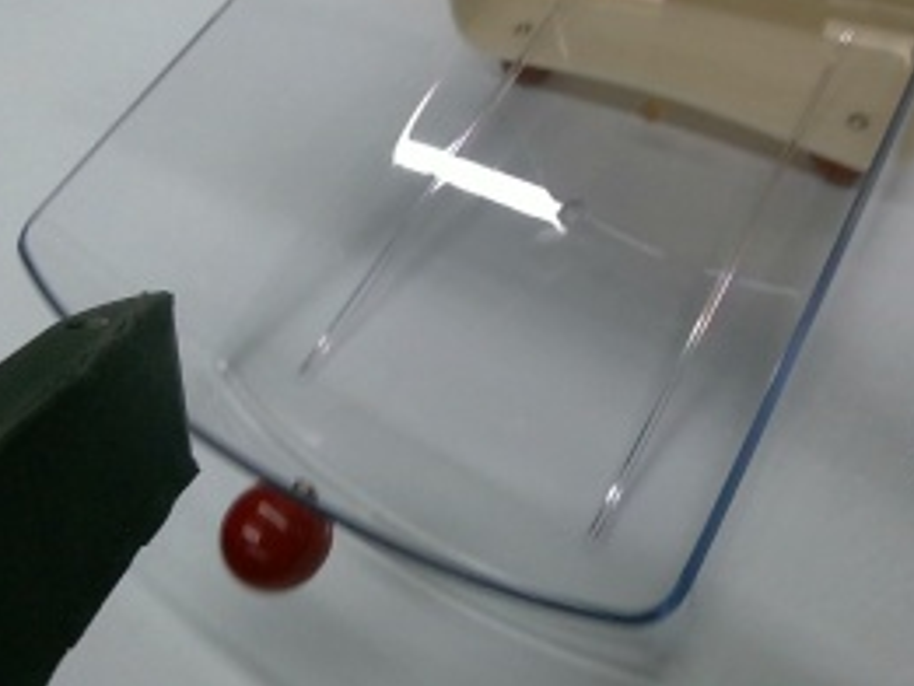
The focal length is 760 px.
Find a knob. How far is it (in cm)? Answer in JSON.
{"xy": [274, 533], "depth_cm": 11.6}
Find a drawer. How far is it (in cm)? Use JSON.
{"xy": [506, 306], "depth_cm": 18.4}
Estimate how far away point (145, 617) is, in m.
0.150
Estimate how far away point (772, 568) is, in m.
0.138
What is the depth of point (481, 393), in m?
0.170
